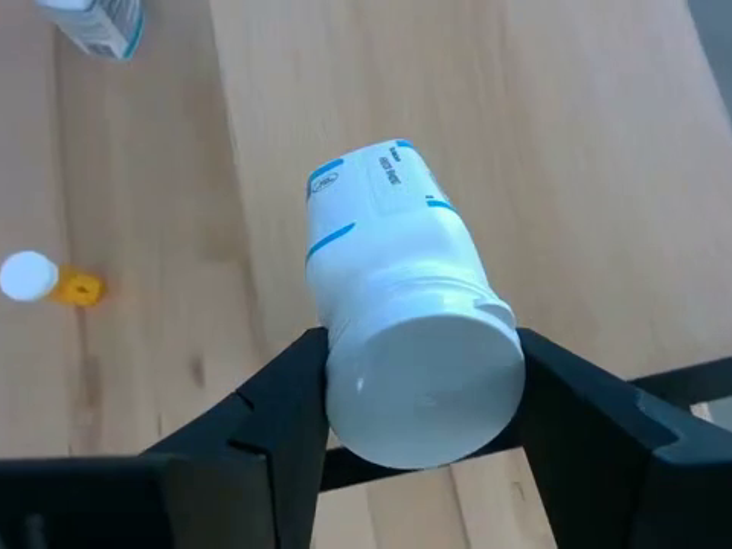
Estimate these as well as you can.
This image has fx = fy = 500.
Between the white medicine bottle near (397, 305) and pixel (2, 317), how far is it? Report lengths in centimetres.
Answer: 33.8 centimetres
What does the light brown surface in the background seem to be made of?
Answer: Wood
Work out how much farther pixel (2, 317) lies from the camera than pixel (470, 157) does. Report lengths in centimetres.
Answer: 13.6 centimetres
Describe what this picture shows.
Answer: A black gripper holds a white bottle with blue markings above a light wooden surface, with a small yellow-orange item with a white cap and part of another white and blue container off to the left.
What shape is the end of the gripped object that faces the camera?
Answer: Round
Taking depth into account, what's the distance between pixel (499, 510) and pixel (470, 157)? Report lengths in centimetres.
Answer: 22.4 centimetres
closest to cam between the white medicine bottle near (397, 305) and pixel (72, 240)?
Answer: The white medicine bottle near (397, 305)
